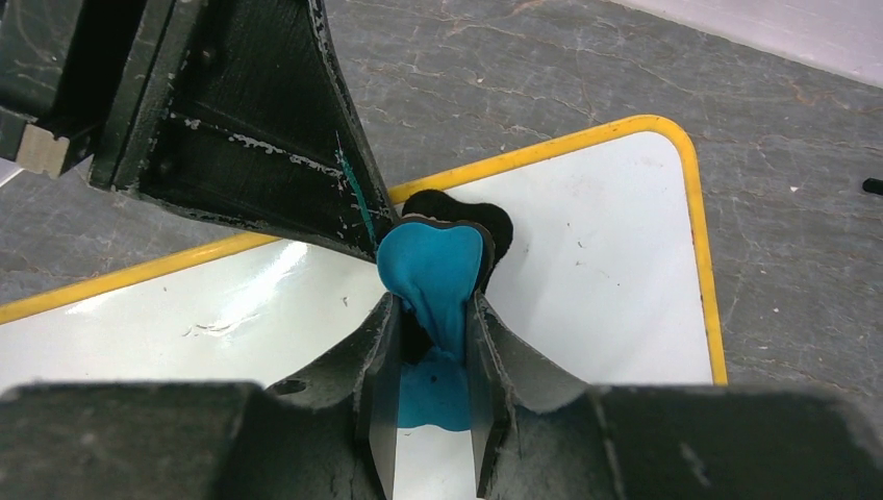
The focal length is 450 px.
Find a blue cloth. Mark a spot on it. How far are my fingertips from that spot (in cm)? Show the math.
Where the fingertips would meet: pixel (434, 302), depth ≈ 15.0 cm
Blue cloth: pixel (427, 255), depth ≈ 13.5 cm
Forward = object depth - fingertip depth = 13.5 - 15.0 = -1.5 cm
Right of the fingertips ≈ -0.2 cm
Down from the fingertips ≈ -1.5 cm
Straight-line distance = √(forward² + right² + down²) = √((-1.5)² + (-0.2)² + (-1.5)²) = 2.1 cm
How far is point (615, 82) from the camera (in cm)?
38.1
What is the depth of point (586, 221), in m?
0.159
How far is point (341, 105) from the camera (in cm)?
12.5
